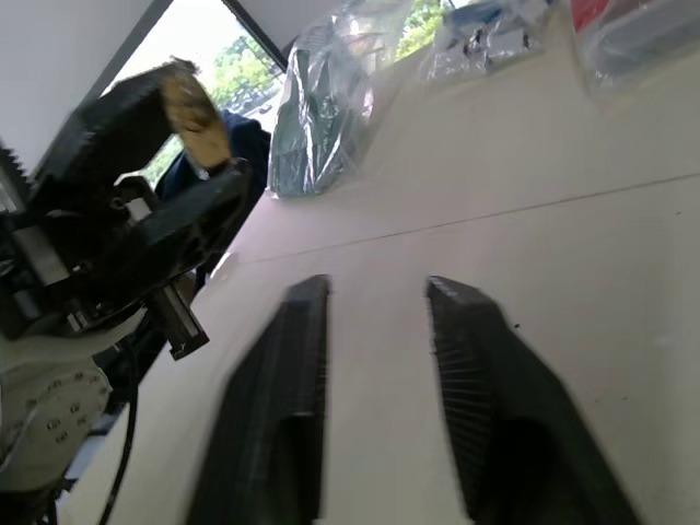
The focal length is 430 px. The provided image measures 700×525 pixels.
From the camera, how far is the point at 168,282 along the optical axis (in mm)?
147

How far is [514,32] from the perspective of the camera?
40.5 centimetres

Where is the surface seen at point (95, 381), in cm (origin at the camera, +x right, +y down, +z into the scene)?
(-11.3, 5.5, 19.6)

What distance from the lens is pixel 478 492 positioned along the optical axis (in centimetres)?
6.6

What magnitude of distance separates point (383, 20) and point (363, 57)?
1.98 inches

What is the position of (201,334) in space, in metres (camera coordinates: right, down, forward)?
(-0.053, 0.028, 0.161)

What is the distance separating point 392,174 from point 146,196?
32.6 cm

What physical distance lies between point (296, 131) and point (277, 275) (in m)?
0.19

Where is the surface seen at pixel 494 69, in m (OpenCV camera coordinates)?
(0.146, -0.184, 0.417)

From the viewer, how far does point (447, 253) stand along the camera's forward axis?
1.019 ft

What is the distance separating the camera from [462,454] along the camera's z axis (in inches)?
2.86

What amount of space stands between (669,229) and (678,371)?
2.95 inches

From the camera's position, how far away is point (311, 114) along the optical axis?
1.765 ft

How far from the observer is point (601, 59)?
29.4 cm

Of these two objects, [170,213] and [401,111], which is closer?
[170,213]

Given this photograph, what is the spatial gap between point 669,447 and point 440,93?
0.40 meters

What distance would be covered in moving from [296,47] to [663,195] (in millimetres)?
485

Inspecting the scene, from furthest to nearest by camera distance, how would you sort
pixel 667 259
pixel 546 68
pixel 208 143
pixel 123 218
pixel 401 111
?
pixel 401 111 > pixel 546 68 > pixel 667 259 > pixel 123 218 > pixel 208 143

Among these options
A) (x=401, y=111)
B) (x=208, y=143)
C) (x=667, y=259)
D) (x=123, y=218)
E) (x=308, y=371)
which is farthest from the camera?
(x=401, y=111)

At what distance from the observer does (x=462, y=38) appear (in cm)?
45.3

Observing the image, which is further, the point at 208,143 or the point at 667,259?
the point at 667,259

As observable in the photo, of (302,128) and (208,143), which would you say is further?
(302,128)

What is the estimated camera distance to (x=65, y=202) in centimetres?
13.4
